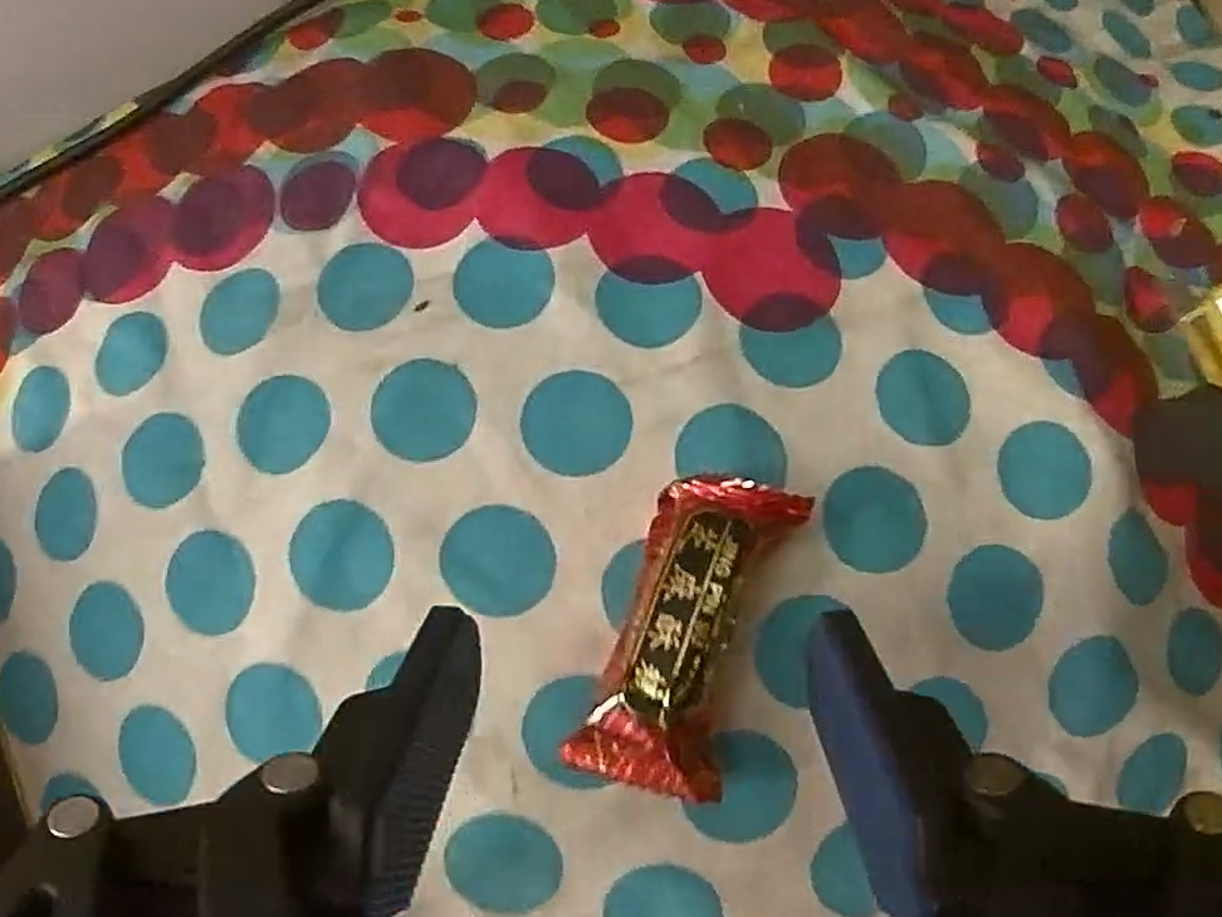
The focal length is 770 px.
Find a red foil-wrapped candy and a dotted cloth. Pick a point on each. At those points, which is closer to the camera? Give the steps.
Red foil-wrapped candy: pixel (685, 638), depth ≈ 13.6 cm
Dotted cloth: pixel (352, 430), depth ≈ 16.6 cm
Compare the depths: 13.6 < 16.6
Closer: red foil-wrapped candy
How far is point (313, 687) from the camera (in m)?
0.15
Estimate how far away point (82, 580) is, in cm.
15.0
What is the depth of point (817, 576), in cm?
15.9
